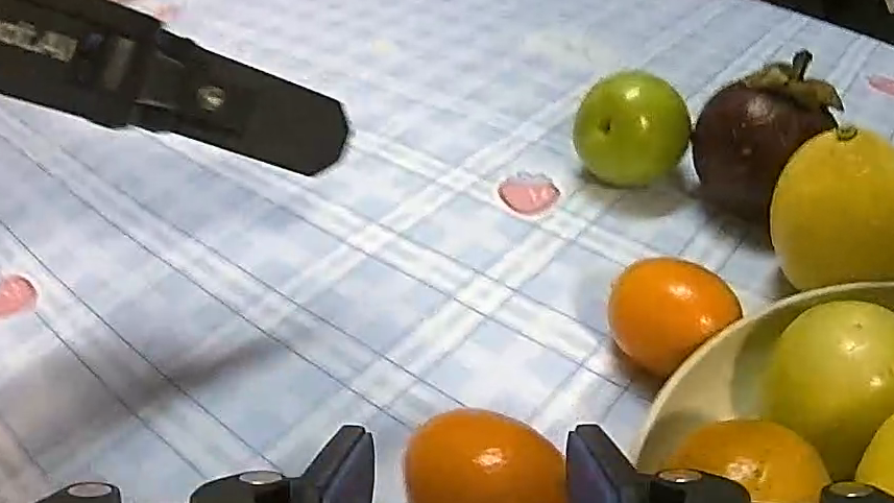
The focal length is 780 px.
<question>Judging by the photo, is the lemon more to the left or more to the right than the green apple?</question>
<answer>right</answer>
<question>The lemon is the goal: which vertical direction on screen gets the green apple there?</question>
<answer>down</answer>
<question>Centring the mangosteen horizontally in the frame: does it need to travel right or left?</question>
<answer>left</answer>
<question>Is the measured width of the green apple above 2 cm?</question>
<answer>yes</answer>
